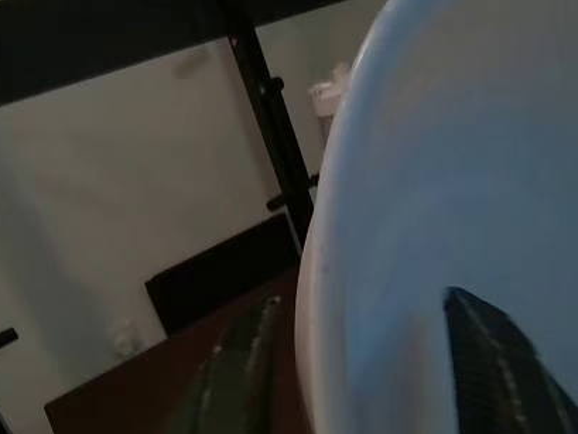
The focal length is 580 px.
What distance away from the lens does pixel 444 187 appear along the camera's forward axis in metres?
0.126

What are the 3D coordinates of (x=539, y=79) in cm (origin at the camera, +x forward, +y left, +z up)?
(13.2, -5.8, 3.2)

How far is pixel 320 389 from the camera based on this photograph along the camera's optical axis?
0.077 meters

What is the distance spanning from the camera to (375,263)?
0.111 metres

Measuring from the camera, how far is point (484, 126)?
13.0 centimetres

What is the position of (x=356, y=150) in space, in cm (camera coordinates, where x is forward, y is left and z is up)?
(8.7, -1.0, 1.0)

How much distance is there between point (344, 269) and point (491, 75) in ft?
0.223

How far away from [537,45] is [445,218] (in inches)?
1.71

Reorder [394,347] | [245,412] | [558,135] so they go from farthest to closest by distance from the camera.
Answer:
[558,135] > [394,347] > [245,412]

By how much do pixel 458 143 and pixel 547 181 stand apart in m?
0.032

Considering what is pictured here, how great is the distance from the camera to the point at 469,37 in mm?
116

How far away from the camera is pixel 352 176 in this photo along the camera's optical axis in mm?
86

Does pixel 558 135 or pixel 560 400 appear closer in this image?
pixel 560 400

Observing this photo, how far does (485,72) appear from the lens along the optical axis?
124 mm

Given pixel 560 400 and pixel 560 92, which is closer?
pixel 560 400

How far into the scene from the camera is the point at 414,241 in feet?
0.393

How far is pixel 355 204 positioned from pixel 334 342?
0.068 ft

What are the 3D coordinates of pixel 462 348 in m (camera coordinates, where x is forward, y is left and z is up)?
(0.094, -0.029, -0.022)

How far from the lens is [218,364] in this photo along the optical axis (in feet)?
0.287

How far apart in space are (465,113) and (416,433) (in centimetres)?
6.8

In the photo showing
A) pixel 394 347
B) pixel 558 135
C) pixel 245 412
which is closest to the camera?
pixel 245 412

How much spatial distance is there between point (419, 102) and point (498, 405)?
0.203 ft

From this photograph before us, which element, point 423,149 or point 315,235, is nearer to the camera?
point 315,235
